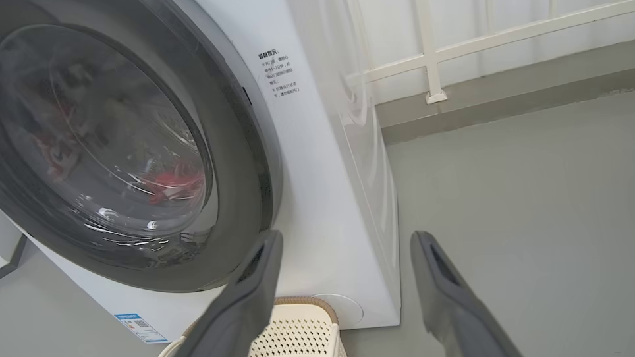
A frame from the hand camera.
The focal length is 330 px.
Q: Calculate the distance from the spot at pixel [458, 88] to the spot at pixel [406, 202].
[A] 689 millimeters
[B] 5656 millimeters
[C] 2804 millimeters
[D] 1390 millimeters
A: [A] 689 millimeters
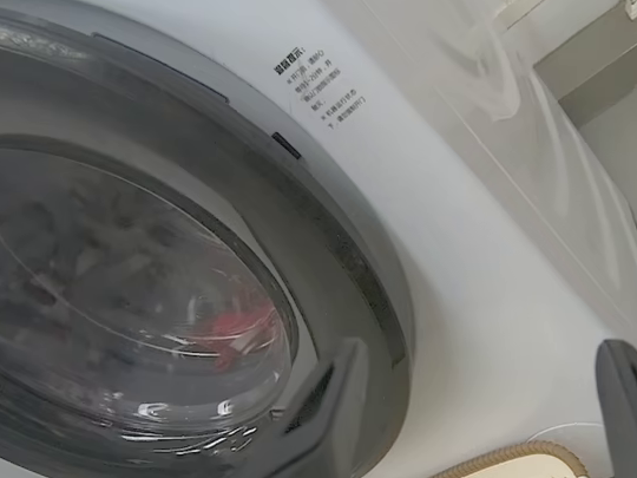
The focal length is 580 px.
Q: Calculate the distance from the spot at pixel [258, 48] to the spot at pixel [203, 181].
[A] 45 millimeters
[B] 83 millimeters
A: [B] 83 millimeters
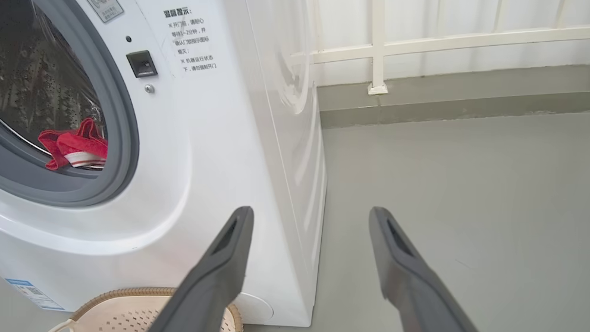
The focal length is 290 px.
Q: Calculate the distance from the spot at pixel [48, 229] to the spot at pixel [342, 104].
[A] 1013 millimeters
[B] 6886 millimeters
[C] 1919 millimeters
[D] 3635 millimeters
A: [A] 1013 millimeters
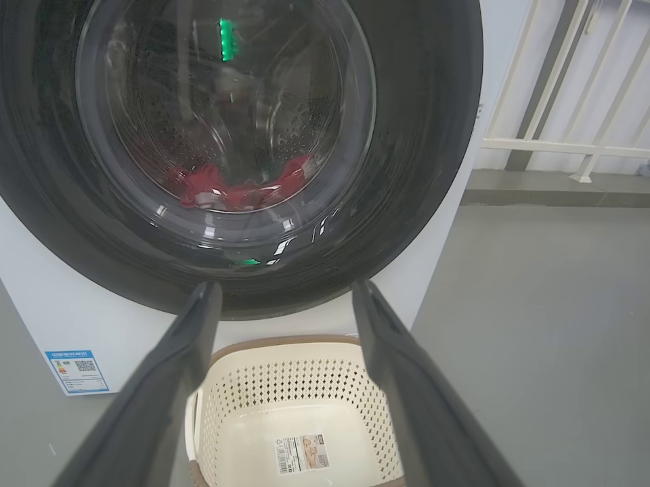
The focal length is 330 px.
Q: Calculate the distance from the spot at pixel [133, 339] to the spot at pixel [380, 68].
[A] 499 millimeters
[B] 894 millimeters
A: [A] 499 millimeters
